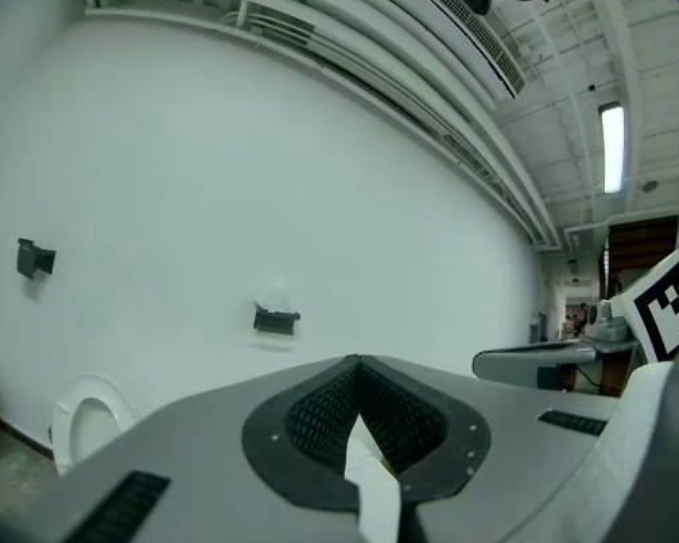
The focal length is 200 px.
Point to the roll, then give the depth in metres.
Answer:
(272,298), 0.872 metres

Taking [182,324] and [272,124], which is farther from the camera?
[272,124]

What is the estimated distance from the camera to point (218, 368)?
759 mm

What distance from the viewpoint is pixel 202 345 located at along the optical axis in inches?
28.98

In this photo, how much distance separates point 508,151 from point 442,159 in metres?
0.590

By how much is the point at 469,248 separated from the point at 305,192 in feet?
5.022

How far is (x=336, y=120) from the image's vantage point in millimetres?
1059

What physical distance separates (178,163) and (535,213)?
3.532m

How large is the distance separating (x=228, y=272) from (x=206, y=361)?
15.07 inches

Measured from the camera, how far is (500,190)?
185.1cm

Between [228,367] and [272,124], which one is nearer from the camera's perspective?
[228,367]

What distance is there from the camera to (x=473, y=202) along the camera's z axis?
1751mm

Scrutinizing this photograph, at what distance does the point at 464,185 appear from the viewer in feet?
5.531

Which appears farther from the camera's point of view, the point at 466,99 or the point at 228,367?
the point at 466,99

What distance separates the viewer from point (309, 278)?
0.958 metres

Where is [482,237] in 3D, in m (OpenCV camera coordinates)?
(1.480, -0.341, 1.798)

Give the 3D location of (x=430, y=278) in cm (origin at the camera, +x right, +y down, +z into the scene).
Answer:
(64.0, 5.1, 135.2)

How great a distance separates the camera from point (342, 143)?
3.528ft
